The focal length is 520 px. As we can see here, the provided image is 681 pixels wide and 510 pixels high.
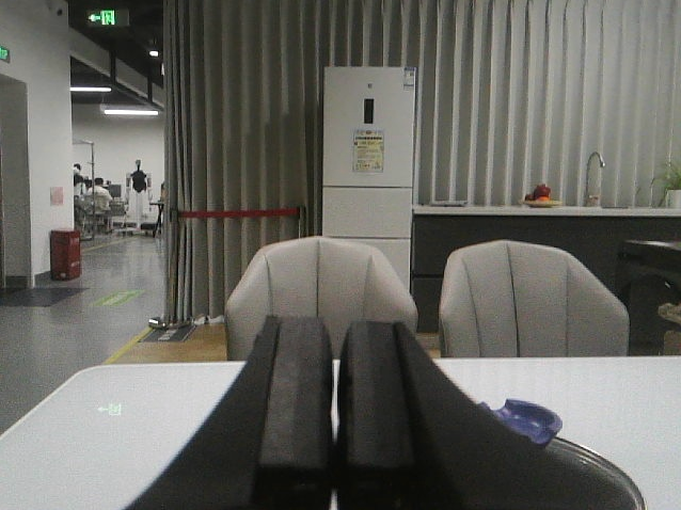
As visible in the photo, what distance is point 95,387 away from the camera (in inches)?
30.03

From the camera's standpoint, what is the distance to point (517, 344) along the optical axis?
54.52 inches

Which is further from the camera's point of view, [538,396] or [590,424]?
[538,396]

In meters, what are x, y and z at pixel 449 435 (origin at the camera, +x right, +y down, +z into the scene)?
(0.016, 0.026, 0.078)

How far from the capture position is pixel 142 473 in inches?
21.75

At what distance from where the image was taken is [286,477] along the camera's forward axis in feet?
0.25

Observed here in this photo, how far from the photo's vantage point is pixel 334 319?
54.29 inches

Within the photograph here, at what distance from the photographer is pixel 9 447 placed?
58.6 cm

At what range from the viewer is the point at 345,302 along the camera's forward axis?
1.38 meters

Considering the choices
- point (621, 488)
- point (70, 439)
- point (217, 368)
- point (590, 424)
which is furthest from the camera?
point (217, 368)

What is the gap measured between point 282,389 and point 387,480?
0.02m

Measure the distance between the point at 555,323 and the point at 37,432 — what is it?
3.840 feet

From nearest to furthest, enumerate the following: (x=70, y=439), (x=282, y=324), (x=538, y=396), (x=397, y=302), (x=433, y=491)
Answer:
1. (x=433, y=491)
2. (x=282, y=324)
3. (x=70, y=439)
4. (x=538, y=396)
5. (x=397, y=302)

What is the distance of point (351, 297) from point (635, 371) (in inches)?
26.69

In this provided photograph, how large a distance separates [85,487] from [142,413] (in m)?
0.16

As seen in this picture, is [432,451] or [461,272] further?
[461,272]

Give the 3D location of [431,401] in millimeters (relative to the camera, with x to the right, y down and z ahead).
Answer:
(15, 23, 85)

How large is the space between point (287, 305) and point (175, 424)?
708 millimetres

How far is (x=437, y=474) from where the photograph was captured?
0.07 m

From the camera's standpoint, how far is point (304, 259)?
1399 millimetres

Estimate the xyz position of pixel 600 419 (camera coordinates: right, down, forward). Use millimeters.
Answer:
(340, 215, 701)

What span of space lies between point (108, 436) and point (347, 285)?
0.82m

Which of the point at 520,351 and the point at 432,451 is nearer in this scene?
the point at 432,451
